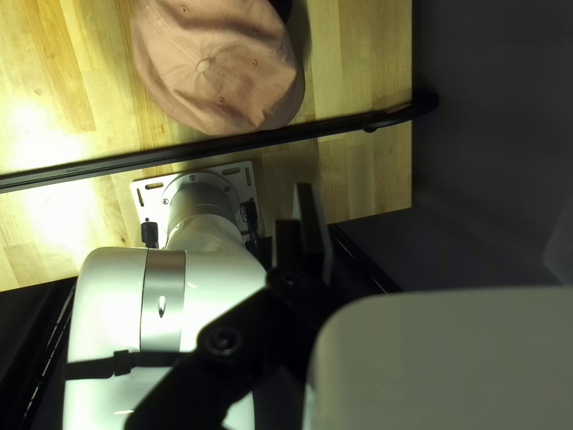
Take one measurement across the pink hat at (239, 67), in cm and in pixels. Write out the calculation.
Real size ≈ 18.7 cm
Opposite edges: (136, 67), (298, 67)
Apparent size = 298 - 136 = 162 px
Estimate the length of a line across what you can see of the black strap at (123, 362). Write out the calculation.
Real size ≈ 9.6 cm
Opposite edges: (65, 373), (178, 352)
Apparent size = √((178 - 65)² + (373 - 352)²) = 115 px
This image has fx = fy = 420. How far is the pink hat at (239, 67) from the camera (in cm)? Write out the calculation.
Depth = focal length · real size / apparent size = 420 · 18.7 / 162 = 48.5 cm
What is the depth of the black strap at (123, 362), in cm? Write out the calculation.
Depth = focal length · real size / apparent size = 420 · 9.6 / 115 = 35.1 cm
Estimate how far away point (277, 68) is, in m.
0.494
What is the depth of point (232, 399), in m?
0.090
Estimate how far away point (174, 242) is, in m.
0.431
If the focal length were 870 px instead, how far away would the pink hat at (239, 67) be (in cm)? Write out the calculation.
Depth = focal length · real size / apparent size = 870 · 18.7 / 162 = 100.4 cm
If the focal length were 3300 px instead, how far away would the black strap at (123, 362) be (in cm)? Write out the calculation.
Depth = focal length · real size / apparent size = 3300 · 9.6 / 115 = 275.5 cm
